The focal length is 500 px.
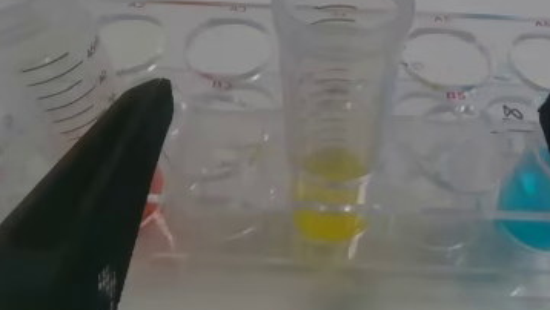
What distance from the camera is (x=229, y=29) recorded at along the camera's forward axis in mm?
178

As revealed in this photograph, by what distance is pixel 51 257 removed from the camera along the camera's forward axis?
0.253 feet

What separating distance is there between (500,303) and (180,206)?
127mm

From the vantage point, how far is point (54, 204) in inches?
3.37

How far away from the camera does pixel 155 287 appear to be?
19.6 cm

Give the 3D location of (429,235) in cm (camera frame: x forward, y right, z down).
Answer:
(19.9, 6.3, 3.2)

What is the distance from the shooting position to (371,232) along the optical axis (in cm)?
20.1

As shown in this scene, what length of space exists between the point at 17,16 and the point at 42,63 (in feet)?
0.036

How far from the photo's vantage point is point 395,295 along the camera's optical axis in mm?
189

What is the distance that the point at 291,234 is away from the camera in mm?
203

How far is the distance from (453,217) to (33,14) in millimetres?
164

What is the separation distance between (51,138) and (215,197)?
0.249 feet

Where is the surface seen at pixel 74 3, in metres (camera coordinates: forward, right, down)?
(0.116, -0.046, -0.035)

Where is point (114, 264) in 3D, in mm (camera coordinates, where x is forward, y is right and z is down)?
(93, -28, 19)

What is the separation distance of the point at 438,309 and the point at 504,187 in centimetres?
5.2

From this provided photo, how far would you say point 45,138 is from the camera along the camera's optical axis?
0.134 metres

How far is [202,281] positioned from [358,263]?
0.061 meters

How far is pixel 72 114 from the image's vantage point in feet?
0.417
